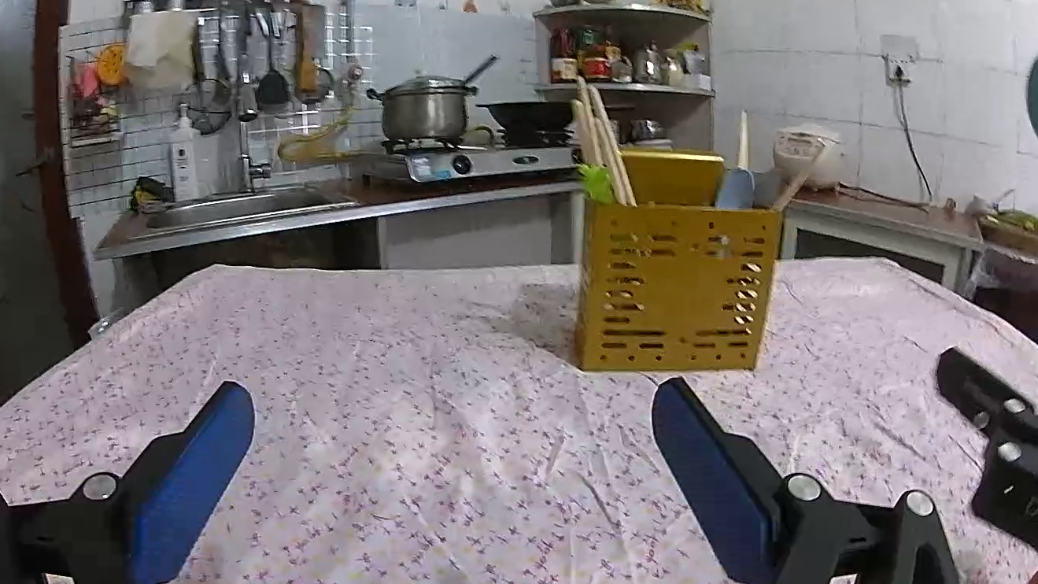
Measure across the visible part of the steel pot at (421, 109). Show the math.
True span ≈ 18.7 cm
Edge pixels: (432, 76), (449, 141)
Apparent span = sqrt((449 - 432)^2 + (141 - 76)^2) = 67 px
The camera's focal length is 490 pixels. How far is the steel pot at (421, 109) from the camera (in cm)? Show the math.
Distance = focal length * true span / apparent span = 490 * 18.7 / 67 = 136.8 cm
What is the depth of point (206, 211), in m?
1.100
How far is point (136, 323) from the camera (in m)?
0.414
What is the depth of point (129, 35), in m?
1.010
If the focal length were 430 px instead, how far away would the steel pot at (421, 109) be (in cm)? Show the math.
Distance = focal length * true span / apparent span = 430 * 18.7 / 67 = 120.0 cm
